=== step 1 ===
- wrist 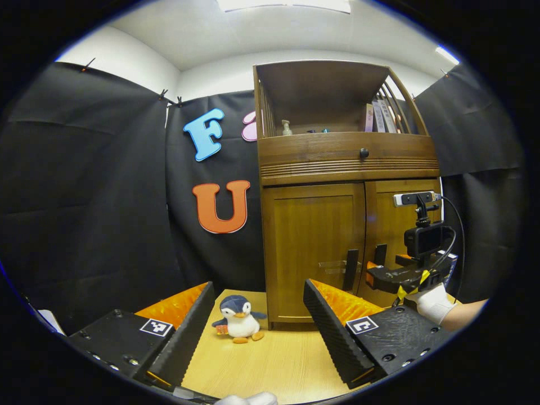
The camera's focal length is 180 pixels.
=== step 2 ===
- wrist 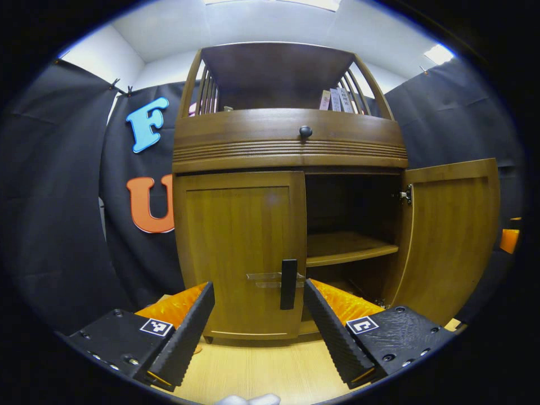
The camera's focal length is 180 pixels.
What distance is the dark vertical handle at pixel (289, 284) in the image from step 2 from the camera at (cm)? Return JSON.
{"estimate_cm": 34.2}

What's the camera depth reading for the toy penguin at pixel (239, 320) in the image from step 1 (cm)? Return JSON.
{"estimate_cm": 48.3}

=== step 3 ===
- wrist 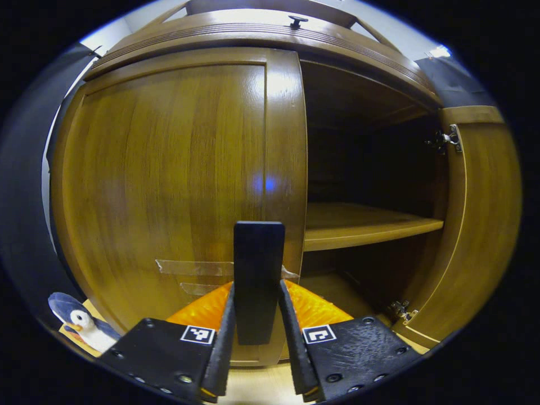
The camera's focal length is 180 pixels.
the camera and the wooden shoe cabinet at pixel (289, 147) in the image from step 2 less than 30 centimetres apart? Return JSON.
{"estimate": false}

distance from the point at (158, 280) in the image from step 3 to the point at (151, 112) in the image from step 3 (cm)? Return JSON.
{"estimate_cm": 18.4}

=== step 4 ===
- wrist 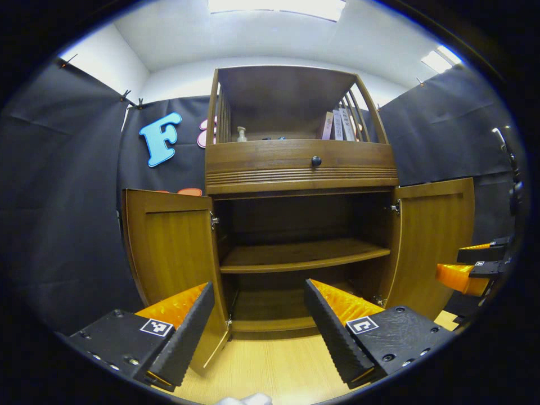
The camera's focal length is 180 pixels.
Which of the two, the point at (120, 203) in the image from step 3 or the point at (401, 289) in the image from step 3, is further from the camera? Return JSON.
{"estimate": "point at (401, 289) in the image from step 3"}

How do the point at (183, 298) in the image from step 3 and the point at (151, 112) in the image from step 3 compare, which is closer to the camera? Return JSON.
{"estimate": "point at (151, 112) in the image from step 3"}

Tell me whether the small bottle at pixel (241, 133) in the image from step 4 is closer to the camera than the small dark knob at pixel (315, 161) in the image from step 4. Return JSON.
{"estimate": false}

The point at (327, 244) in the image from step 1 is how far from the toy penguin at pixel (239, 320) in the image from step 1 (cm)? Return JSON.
{"estimate_cm": 40.9}

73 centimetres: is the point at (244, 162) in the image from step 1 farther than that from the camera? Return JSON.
{"estimate": true}

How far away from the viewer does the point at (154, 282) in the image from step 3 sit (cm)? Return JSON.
{"estimate_cm": 13.9}

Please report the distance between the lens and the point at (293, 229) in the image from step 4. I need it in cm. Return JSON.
{"estimate_cm": 84.3}

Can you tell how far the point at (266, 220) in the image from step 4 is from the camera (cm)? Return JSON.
{"estimate_cm": 84.6}

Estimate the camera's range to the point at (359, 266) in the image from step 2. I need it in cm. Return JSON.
{"estimate_cm": 61.2}

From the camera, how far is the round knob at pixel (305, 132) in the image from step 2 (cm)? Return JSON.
{"estimate_cm": 34.4}

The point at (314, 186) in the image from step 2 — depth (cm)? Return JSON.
{"estimate_cm": 73.1}

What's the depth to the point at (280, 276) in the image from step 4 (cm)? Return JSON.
{"estimate_cm": 80.3}

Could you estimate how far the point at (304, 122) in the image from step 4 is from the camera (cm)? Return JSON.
{"estimate_cm": 91.2}

